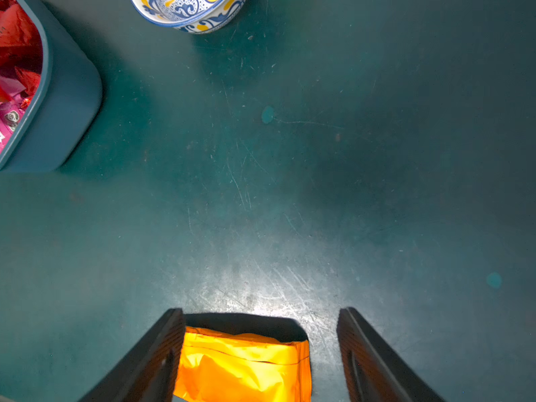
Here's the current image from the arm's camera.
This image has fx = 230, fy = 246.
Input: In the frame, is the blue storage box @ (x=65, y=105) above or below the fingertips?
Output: Above
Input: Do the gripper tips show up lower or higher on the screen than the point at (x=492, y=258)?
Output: Lower
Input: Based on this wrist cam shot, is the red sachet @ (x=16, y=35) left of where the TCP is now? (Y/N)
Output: Y
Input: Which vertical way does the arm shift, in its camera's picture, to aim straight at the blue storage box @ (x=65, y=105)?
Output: Up
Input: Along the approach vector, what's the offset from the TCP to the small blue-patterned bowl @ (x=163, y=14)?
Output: 7.3 in
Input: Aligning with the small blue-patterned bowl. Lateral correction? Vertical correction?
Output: Left by 3.2 in; up by 5.3 in
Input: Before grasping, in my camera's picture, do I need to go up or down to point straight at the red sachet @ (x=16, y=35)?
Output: Up
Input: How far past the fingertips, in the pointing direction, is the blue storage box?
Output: 7.2 in
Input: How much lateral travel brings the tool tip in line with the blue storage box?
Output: Left by 7.6 in
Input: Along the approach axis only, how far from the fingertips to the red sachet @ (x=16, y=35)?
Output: 7.9 in
